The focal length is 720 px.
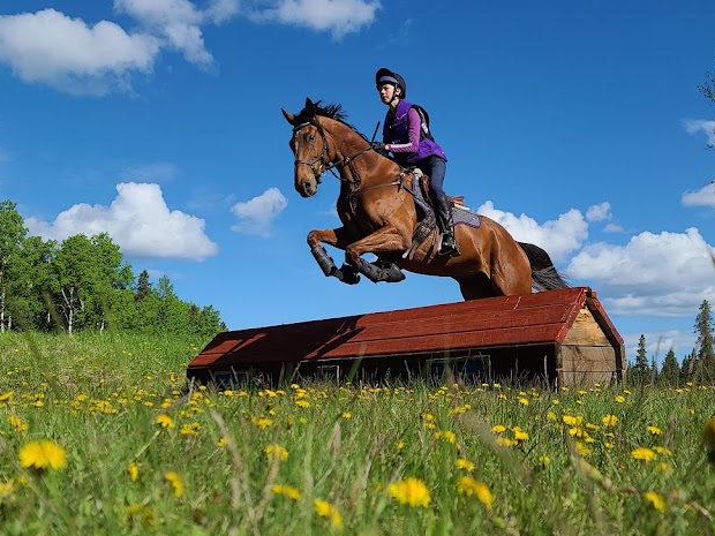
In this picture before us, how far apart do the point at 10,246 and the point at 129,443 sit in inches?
2942

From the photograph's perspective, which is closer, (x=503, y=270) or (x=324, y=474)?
(x=324, y=474)

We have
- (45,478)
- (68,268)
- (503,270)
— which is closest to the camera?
(45,478)

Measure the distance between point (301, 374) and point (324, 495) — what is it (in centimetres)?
913

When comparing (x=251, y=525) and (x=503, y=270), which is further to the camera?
(x=503, y=270)

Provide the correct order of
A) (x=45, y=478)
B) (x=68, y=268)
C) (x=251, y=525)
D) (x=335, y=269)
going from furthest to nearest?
(x=68, y=268) > (x=335, y=269) > (x=45, y=478) > (x=251, y=525)

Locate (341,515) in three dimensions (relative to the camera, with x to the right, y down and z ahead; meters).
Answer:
(-0.04, 0.62, 1.81)

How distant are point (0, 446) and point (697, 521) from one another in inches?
75.3

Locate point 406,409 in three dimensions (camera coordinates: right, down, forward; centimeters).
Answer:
(31, 89, 452)

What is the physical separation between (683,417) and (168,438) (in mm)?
2788

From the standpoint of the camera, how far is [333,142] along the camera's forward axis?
32.6 ft

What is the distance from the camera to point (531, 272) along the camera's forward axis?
1263 centimetres

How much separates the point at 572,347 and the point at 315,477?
23.2 feet

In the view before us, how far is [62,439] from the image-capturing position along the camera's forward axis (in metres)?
2.94

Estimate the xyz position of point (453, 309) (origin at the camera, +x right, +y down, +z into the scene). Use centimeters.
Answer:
(138, 59, 1027)

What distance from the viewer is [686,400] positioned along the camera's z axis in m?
4.67

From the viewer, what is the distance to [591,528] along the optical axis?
2.00 meters

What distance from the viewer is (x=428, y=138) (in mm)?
10821

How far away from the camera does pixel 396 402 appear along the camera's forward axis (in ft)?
16.7

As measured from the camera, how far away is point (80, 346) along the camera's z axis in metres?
19.5

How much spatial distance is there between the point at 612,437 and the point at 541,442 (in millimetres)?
575

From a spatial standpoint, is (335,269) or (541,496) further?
(335,269)

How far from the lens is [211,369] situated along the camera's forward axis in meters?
12.7
